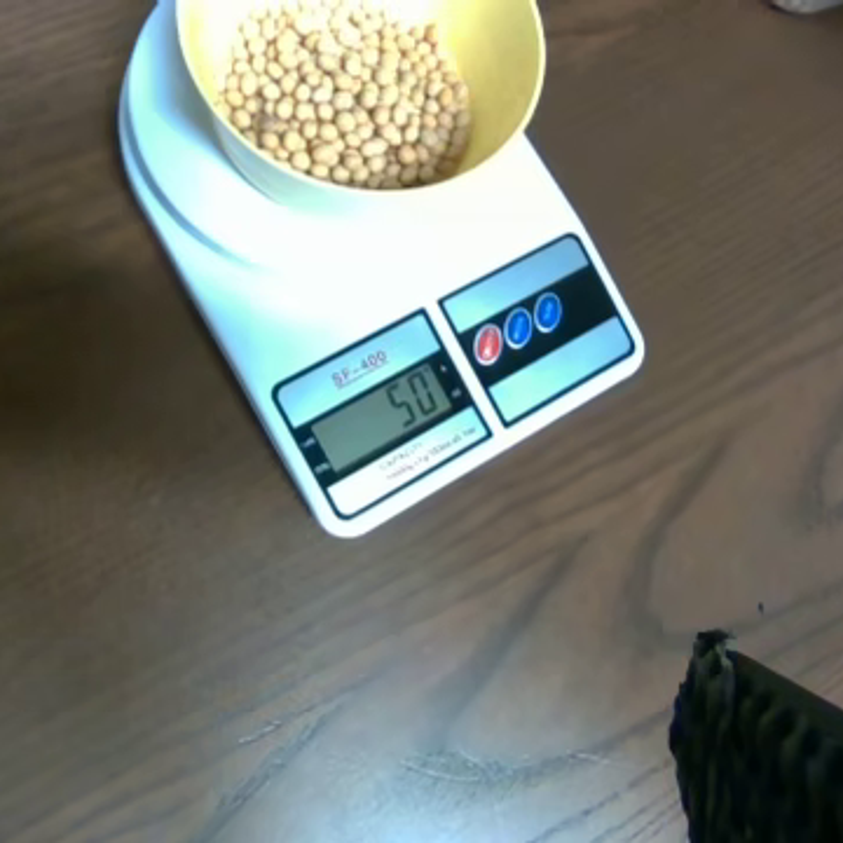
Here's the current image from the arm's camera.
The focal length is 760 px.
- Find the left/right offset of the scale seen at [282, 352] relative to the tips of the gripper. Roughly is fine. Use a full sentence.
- Lining my fingers up with the scale seen at [282, 352] takes a sideways move of 18 mm left.
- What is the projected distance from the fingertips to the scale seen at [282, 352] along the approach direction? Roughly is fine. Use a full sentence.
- In the gripper's forward direction, the gap from the tips to the scale seen at [282, 352] measures 187 mm.
